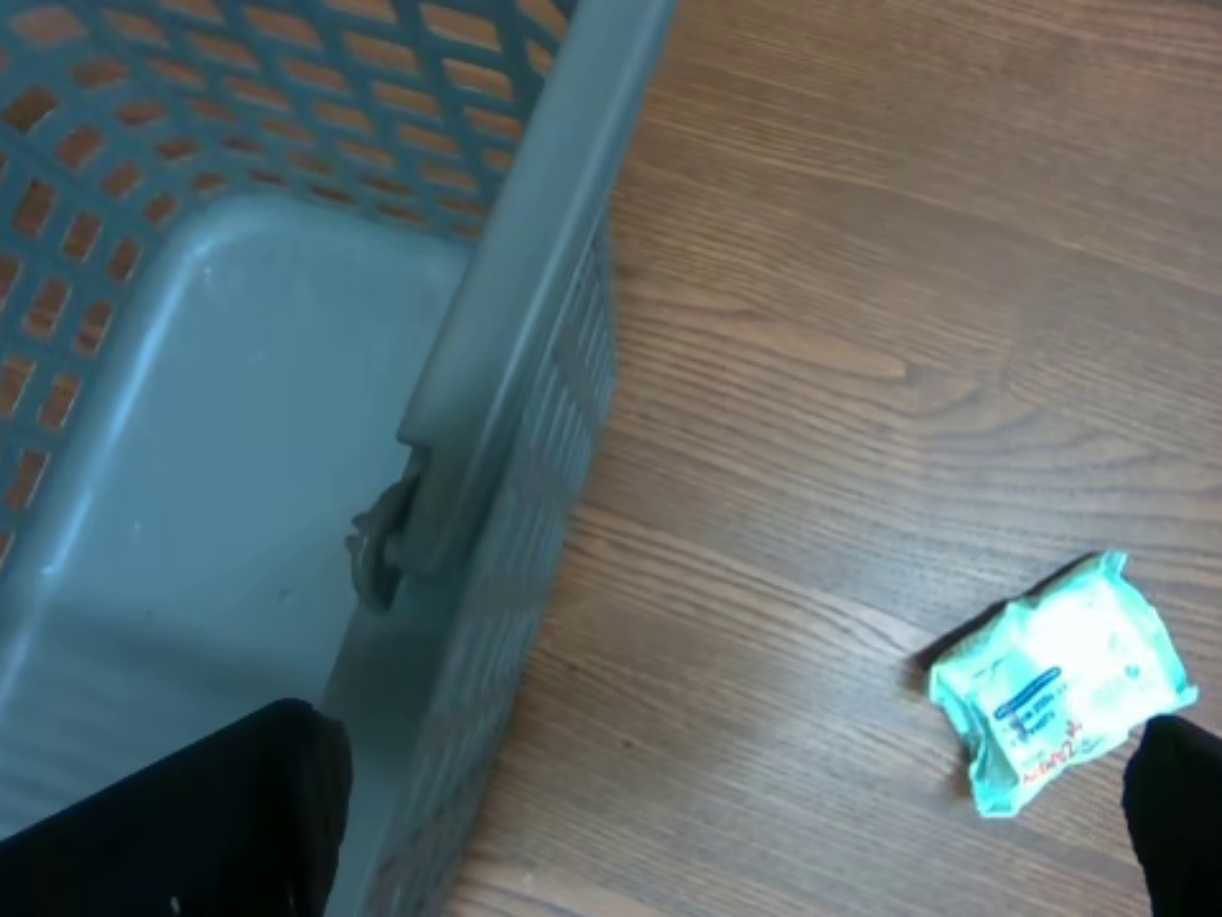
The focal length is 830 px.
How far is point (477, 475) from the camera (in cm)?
15.3
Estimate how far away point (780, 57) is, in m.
0.446
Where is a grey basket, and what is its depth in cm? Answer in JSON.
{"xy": [230, 179], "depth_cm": 38.9}
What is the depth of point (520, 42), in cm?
24.5
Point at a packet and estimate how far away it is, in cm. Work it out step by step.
Location: (1062, 673)
Endpoints: (961, 736), (1162, 625)
Size in the image = √((1162 - 961)² + (736 - 625)²) = 230 px
True size ≈ 10.4 cm
Distance from the camera = focal length × true size / size in the image = 830 × 10.4 / 230 = 37.5 cm
